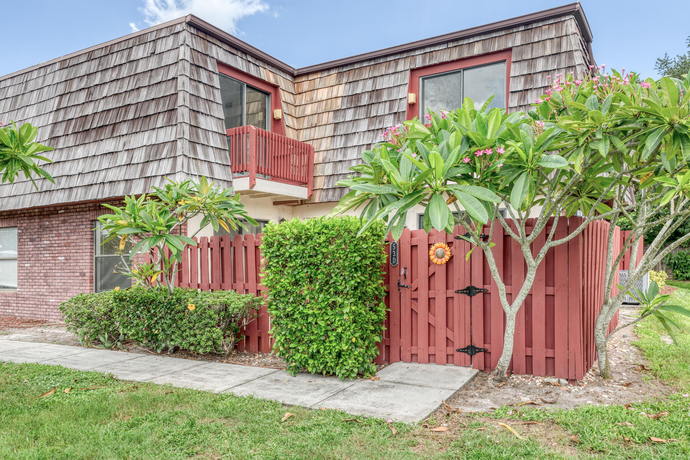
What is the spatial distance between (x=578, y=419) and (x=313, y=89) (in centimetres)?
914

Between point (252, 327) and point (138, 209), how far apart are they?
2.16 meters

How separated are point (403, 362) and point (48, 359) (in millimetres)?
4588

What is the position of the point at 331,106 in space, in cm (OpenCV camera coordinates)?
(-32, -277, 1067)

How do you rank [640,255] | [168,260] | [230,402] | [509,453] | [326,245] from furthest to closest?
[640,255] → [168,260] → [326,245] → [230,402] → [509,453]

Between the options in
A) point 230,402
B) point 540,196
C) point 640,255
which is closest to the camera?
point 230,402

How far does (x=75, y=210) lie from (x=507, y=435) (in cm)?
946

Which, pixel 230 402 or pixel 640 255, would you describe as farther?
pixel 640 255

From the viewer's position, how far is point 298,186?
397 inches

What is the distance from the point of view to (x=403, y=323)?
5.60m

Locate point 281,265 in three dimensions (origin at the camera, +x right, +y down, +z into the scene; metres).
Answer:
(-0.70, 0.39, 5.29)

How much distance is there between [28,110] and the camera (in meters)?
10.5

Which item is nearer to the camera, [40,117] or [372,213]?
[372,213]

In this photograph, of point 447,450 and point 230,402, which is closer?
point 447,450

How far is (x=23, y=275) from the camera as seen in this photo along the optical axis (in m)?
10.6

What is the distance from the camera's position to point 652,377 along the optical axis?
16.6ft

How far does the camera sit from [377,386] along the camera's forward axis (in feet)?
15.4

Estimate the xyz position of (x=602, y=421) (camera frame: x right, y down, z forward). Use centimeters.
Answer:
(193, 143, 366)

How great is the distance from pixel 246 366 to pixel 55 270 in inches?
263

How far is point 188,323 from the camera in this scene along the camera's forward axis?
621 centimetres

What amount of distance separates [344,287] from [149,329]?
3280 millimetres

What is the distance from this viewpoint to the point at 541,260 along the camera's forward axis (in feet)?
16.2

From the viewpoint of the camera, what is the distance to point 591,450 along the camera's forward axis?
3.19m
